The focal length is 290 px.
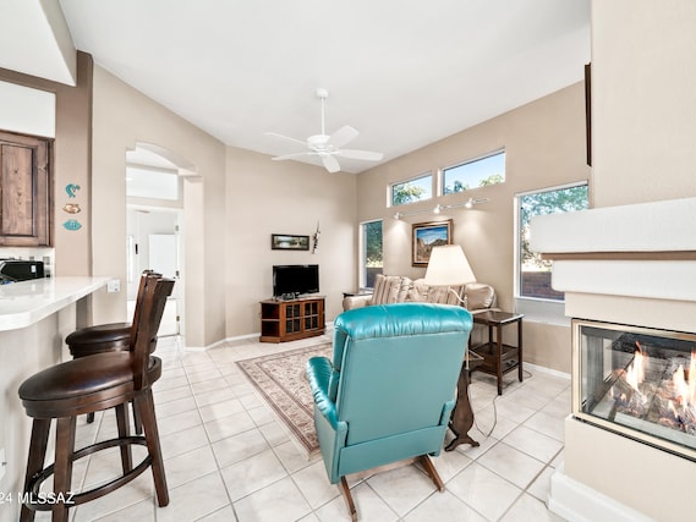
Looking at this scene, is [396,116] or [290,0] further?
[396,116]

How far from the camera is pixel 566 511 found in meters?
1.43

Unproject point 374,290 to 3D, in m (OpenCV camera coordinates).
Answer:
(0.49, 0.52, 5.06)

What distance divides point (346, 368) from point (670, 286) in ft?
4.59

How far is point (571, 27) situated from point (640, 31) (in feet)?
4.53

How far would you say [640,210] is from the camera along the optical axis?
118 centimetres

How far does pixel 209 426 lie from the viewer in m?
2.40

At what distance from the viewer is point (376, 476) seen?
1.78 metres

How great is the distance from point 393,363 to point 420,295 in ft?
10.1

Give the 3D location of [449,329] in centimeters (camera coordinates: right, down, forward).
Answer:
(49, 33, 136)

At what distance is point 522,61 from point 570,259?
2323 millimetres

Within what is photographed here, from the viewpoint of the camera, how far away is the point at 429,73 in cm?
289

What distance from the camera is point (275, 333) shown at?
4.83 m

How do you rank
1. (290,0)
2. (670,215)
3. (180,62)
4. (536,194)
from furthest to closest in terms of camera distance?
(536,194) → (180,62) → (290,0) → (670,215)

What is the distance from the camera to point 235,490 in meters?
1.71

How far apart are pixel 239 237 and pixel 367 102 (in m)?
2.96

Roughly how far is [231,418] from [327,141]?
2.76 m

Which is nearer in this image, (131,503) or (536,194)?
(131,503)

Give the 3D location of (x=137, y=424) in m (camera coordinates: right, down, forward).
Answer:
(-1.35, 1.06, 1.93)

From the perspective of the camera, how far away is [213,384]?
3.21m

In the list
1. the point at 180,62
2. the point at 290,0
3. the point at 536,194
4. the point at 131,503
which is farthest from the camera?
the point at 536,194

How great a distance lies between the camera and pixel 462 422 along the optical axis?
1956 millimetres

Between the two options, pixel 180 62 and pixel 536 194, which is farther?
pixel 536 194
